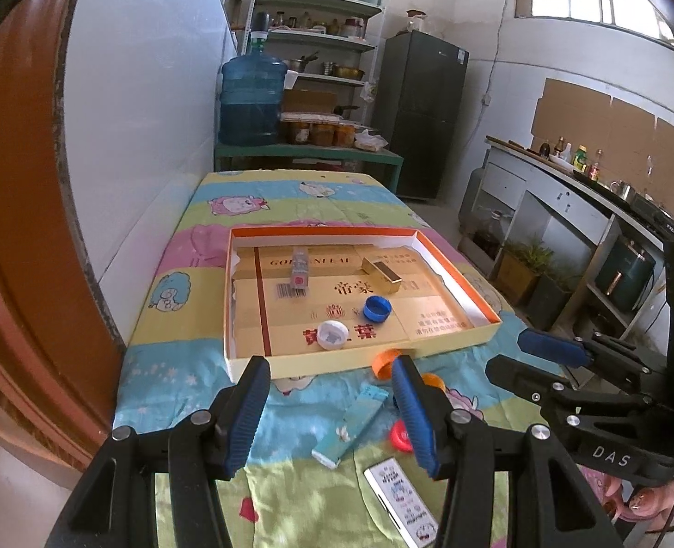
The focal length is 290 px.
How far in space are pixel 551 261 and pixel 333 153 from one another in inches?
48.23

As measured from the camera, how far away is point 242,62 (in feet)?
2.658

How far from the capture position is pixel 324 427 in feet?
0.654

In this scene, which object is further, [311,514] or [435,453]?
[311,514]

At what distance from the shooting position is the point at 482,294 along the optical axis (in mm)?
389

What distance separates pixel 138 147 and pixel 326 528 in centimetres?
41.2

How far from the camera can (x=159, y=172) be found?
342 millimetres

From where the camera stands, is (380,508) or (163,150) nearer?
(380,508)

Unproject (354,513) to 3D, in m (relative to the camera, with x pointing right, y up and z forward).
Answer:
(0.013, -0.164, 0.144)

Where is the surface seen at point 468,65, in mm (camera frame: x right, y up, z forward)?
(1157, 1846, 1797)

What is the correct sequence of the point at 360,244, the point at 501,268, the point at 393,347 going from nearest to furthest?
the point at 393,347 → the point at 360,244 → the point at 501,268

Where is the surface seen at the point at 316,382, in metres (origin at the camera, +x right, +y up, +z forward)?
(-0.017, -0.094, 0.234)

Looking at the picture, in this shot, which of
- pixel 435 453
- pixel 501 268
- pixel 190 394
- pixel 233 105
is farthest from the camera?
pixel 501 268

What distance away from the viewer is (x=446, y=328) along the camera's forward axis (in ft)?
1.040

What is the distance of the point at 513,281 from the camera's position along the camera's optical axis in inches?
50.13

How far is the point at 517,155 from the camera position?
1.129m

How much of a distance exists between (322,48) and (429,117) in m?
1.051

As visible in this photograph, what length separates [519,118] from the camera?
1.529m

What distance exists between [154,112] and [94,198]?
0.651 feet

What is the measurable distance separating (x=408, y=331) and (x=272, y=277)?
6.74 inches

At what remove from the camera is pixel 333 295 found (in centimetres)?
32.7

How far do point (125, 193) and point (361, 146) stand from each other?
1.099m

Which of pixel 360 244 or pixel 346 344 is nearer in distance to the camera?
pixel 346 344
